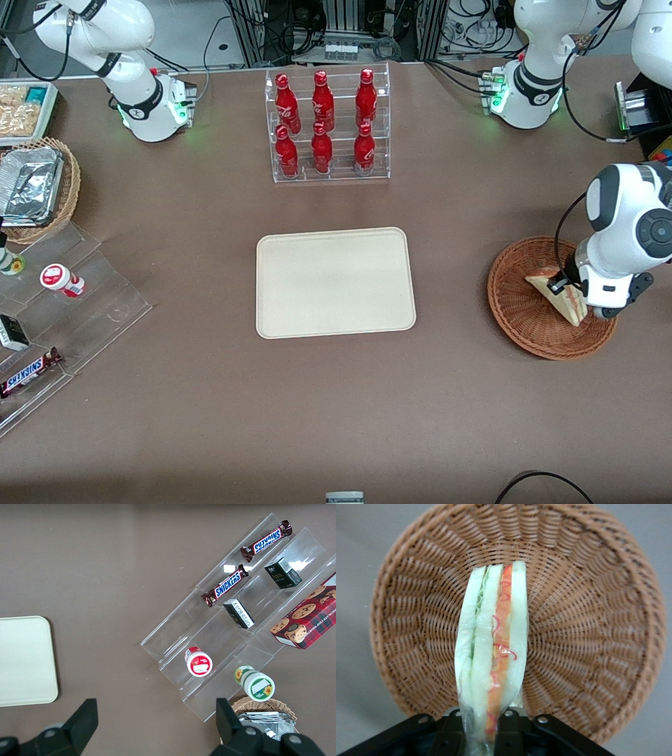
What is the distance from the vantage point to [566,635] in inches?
9.22

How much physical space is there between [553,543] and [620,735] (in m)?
0.265

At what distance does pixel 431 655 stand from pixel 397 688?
54 mm

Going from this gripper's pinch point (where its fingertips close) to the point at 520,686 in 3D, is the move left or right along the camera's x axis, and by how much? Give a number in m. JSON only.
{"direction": "right", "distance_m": 0.022}

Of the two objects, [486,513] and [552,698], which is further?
[552,698]

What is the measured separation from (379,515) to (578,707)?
0.326m

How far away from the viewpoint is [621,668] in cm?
21.4

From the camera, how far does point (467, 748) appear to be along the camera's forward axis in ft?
0.368

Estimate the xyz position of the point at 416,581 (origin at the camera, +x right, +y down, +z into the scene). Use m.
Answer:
(-0.097, -0.056, 0.222)

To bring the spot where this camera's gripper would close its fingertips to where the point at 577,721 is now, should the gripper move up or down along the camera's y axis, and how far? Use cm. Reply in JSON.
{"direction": "down", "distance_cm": 5.0}

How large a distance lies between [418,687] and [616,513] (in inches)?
11.70

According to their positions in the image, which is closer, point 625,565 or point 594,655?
point 625,565

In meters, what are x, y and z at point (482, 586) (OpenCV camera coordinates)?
(-0.018, -0.037, 0.162)

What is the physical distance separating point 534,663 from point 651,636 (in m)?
0.122

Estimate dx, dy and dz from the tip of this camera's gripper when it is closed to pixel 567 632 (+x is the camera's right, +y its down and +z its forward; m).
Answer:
(0.083, -0.053, 0.069)

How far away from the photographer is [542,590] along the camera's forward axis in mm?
226

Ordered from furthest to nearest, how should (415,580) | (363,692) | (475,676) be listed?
(363,692), (415,580), (475,676)

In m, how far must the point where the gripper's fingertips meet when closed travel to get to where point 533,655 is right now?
0.097

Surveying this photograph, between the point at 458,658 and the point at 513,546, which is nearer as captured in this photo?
the point at 458,658

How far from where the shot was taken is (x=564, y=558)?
0.217 m

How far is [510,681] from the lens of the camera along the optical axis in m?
0.128

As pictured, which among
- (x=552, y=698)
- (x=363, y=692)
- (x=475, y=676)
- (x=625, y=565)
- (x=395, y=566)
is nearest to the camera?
(x=475, y=676)

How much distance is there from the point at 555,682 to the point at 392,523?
0.892ft

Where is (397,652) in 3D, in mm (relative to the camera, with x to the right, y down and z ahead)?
(-126, 23, 235)

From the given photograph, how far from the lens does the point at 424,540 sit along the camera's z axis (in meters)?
0.192

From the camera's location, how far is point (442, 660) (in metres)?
0.261

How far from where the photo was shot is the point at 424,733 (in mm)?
104
